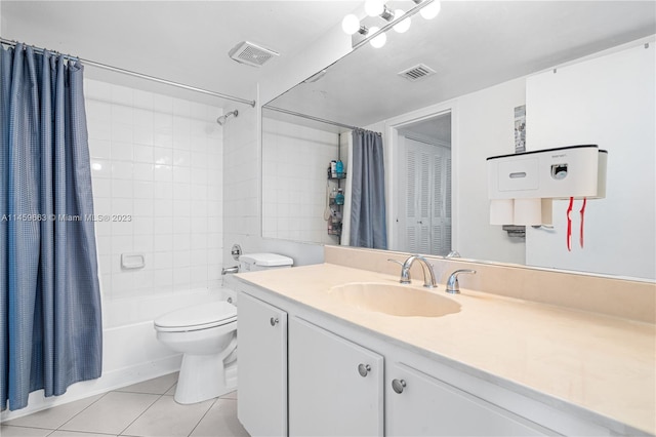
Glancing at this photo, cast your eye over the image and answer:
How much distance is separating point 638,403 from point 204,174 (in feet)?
9.96

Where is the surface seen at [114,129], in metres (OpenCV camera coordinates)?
(-1.71, -0.71, 2.46)

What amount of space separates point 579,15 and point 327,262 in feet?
4.59

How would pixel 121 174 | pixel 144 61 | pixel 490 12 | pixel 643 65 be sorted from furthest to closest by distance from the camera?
pixel 121 174
pixel 144 61
pixel 490 12
pixel 643 65

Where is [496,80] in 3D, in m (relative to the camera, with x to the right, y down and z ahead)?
(0.58, -0.47, 1.05)

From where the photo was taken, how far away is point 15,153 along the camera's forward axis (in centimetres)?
156

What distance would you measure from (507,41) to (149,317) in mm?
2930

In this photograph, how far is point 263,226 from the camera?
2.37 meters

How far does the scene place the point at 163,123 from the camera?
2686 millimetres

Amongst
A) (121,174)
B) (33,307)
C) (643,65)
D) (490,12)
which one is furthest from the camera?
(121,174)

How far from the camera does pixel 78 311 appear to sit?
180 centimetres

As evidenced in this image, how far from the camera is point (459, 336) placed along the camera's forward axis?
69 cm

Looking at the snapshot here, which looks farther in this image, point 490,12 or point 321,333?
point 490,12

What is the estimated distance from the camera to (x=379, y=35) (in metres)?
1.44

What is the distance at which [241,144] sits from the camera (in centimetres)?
268

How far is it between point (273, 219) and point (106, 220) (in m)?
1.36

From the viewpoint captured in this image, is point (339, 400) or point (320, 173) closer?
point (339, 400)

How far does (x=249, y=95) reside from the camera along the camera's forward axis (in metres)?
2.58

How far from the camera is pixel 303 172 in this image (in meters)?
2.05

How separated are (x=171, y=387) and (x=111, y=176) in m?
1.66

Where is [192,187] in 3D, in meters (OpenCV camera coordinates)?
(-1.26, -0.29, 2.85)

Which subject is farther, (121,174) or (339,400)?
(121,174)

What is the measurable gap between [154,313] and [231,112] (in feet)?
6.08
